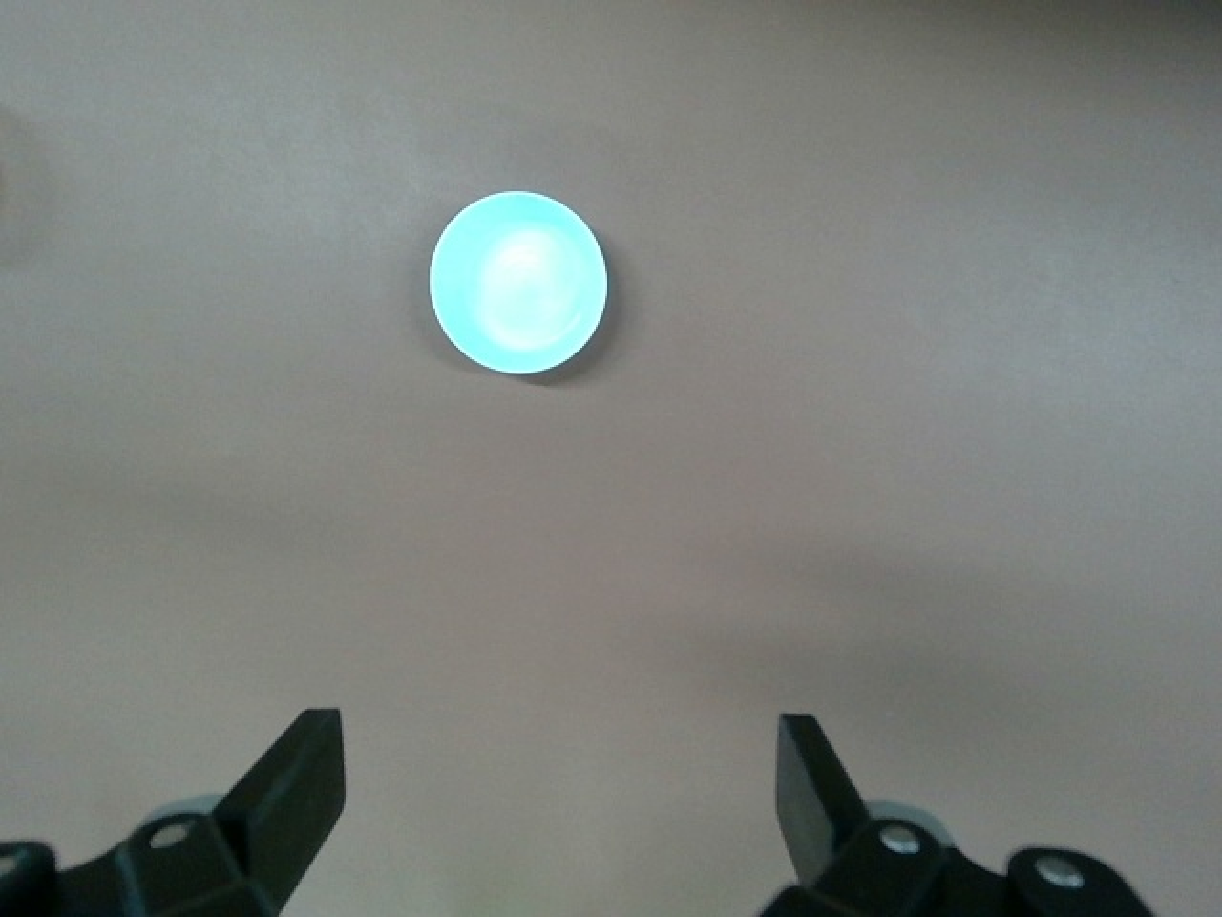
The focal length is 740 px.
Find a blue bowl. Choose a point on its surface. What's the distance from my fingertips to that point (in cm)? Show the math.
Where the fingertips would meet: pixel (567, 730), depth ~ 16.4 cm
Blue bowl: pixel (518, 281), depth ~ 53.0 cm
Ahead = object depth - fingertip depth = 53.0 - 16.4 = 36.6 cm
Right of the fingertips ~ -5.9 cm
Down from the fingertips ~ -18.9 cm
Total distance = sqrt(ahead**2 + right**2 + down**2) = sqrt(36.6**2 + (-5.9)**2 + (-18.9)**2) = 41.6 cm
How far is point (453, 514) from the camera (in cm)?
56.8
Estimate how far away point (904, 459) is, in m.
0.55
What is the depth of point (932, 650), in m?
0.57
